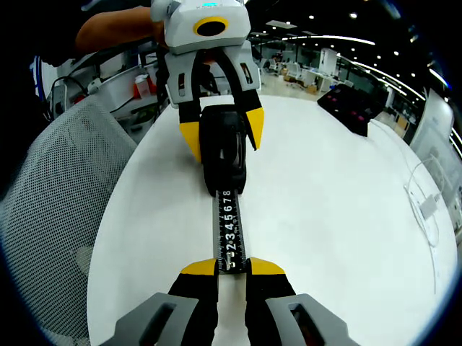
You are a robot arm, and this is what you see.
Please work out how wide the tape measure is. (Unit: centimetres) 2.2cm
